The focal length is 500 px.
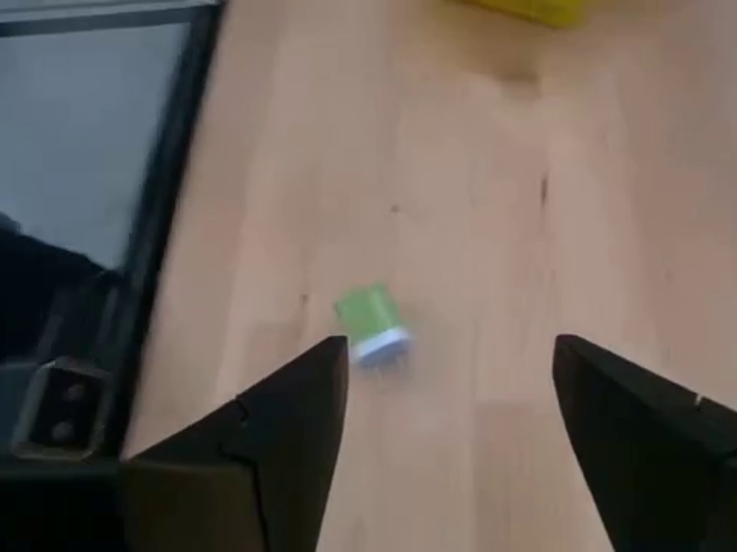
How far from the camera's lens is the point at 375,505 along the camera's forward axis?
24.0cm

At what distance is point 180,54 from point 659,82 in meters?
0.338

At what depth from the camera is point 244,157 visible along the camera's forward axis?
1.110ft

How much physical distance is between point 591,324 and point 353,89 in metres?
0.219

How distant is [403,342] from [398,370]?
2.2cm

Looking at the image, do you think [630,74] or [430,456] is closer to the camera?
[430,456]

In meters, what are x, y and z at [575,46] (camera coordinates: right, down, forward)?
(0.138, -0.154, 0.320)

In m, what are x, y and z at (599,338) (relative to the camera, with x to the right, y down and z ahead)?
(0.120, 0.032, 0.248)

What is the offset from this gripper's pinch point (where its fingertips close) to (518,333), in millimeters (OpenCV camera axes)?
(60, 12, 149)

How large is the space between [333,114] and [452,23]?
0.359 ft

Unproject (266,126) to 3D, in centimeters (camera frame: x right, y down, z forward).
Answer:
(-6.9, -10.2, 34.5)

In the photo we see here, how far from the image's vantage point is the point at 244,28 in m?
0.386

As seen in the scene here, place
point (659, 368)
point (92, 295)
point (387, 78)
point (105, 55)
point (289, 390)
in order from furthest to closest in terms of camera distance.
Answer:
point (105, 55) > point (387, 78) > point (92, 295) > point (659, 368) > point (289, 390)

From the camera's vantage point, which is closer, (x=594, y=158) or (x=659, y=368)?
(x=659, y=368)

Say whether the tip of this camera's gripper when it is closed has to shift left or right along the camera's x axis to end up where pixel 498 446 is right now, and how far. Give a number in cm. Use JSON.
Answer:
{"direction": "right", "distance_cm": 4.4}

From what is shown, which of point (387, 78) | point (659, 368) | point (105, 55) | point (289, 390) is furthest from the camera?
point (105, 55)

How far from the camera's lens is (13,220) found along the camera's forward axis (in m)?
0.349

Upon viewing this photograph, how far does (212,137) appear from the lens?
0.350m

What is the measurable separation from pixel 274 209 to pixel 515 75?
0.180 meters

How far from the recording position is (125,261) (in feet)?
1.045

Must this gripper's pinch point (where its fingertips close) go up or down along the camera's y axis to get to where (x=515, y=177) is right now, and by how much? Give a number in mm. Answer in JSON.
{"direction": "up", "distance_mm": 78}

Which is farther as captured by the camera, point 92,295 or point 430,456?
point 92,295

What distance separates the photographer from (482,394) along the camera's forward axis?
0.249m

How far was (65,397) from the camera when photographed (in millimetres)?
252

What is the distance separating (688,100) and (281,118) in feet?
0.859

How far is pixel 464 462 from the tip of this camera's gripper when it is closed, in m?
0.153

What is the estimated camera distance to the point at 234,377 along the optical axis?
0.280 metres
